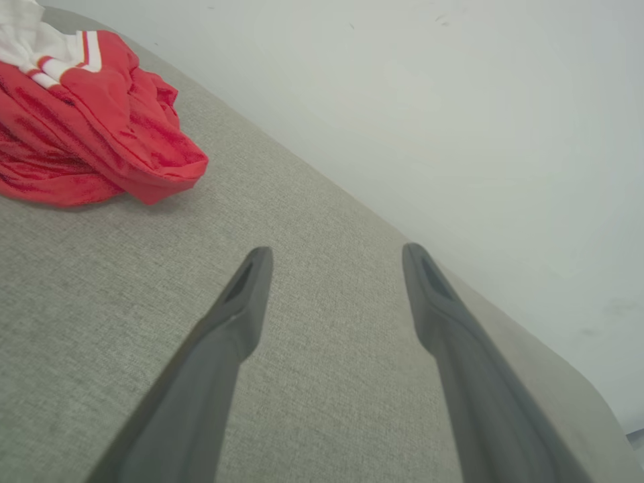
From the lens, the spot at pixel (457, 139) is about 571 mm away.
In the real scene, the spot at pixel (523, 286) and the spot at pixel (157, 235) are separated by 755 mm, point to point.
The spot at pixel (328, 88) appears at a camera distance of 572 mm.
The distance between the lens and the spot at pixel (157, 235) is 240 mm.
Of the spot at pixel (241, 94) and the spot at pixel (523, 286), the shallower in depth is the spot at pixel (241, 94).
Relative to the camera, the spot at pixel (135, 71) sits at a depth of 298 mm.
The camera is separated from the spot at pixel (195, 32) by 567 mm.
